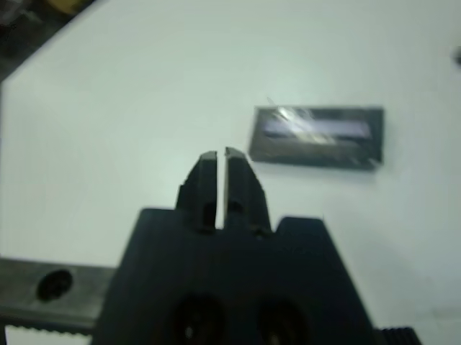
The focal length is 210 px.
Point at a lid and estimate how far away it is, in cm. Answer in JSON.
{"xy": [317, 136], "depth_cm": 19.3}
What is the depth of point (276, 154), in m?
0.202
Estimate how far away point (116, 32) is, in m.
0.404
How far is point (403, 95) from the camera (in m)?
0.200
